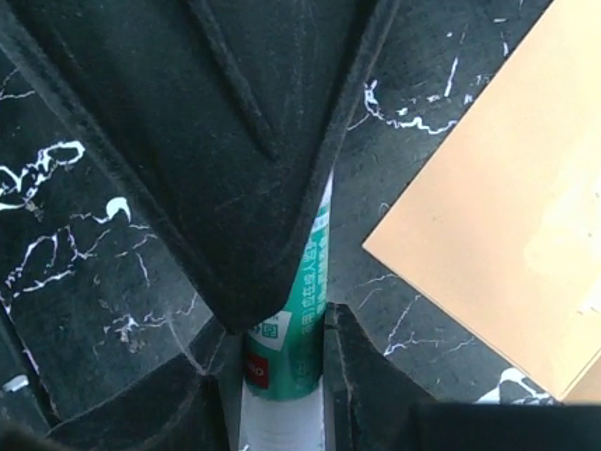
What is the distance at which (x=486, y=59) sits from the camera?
10.40 inches

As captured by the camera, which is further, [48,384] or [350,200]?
[48,384]

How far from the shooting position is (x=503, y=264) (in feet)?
0.86

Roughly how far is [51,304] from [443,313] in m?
0.19

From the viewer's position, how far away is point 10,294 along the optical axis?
0.979 ft

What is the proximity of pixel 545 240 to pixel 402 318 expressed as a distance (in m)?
0.07

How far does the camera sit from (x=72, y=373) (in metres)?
0.29

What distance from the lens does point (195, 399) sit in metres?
0.09

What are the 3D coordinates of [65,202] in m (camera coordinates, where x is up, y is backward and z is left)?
(0.011, -0.294, 0.112)

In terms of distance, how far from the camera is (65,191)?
0.29 m

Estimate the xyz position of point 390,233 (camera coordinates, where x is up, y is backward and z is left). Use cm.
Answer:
(-0.3, -26.9, -4.0)

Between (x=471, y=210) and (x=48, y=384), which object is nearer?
(x=471, y=210)

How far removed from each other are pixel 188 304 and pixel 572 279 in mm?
172

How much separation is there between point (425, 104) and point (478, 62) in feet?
0.10

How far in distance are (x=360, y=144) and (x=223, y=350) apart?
179 mm

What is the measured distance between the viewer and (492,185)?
10.31 inches

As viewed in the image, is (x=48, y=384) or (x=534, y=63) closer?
(x=534, y=63)

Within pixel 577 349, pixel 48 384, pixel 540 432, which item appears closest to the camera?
pixel 540 432

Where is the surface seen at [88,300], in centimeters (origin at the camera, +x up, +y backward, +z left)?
(-3.6, -29.3, 10.1)

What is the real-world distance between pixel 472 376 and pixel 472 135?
0.11 m

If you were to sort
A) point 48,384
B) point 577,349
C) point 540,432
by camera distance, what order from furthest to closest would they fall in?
point 48,384 > point 577,349 > point 540,432

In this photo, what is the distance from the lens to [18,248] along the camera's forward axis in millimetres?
298

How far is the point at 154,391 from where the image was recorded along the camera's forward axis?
0.291 ft
